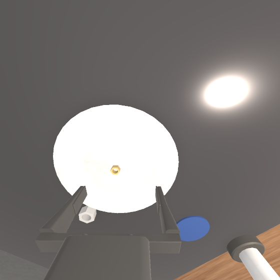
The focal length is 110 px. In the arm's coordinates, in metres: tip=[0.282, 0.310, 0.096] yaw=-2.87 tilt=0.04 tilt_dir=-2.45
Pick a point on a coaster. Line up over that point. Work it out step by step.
Coaster: at (193, 227)
Where the gripper would land: (126, 158)
Gap right in the image ≈ 0.162 m
Gap up in the image ≈ -0.205 m
Image right, in the arm's axes = (cos(yaw), sin(yaw)) = (cos(-2.87), sin(-2.87)) = (-0.963, -0.268)
Image up, in the arm's axes = (-sin(yaw), cos(yaw)) = (0.268, -0.963)
Move = gap right × image right + gap up × image up = 0.162 × (-0.963, -0.268) + (-0.205) × (0.268, -0.963) = (-0.211, 0.154) m
Goal = tip + move = (0.282, 0.310) + (-0.211, 0.154) = (0.071, 0.464) m
Length of the move = √((-0.211)² + 0.154²) = 0.261 m
Already lined up (within 0.02 m)? 0.261 ≥ 0.02, so no
